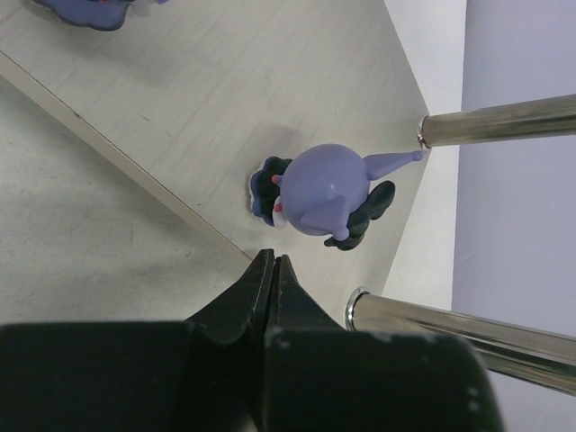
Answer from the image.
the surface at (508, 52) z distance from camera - 557 mm
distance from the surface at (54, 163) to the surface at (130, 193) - 36 mm
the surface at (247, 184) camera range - 156 mm
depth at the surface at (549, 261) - 501 mm
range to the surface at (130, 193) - 183 mm
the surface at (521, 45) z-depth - 545 mm
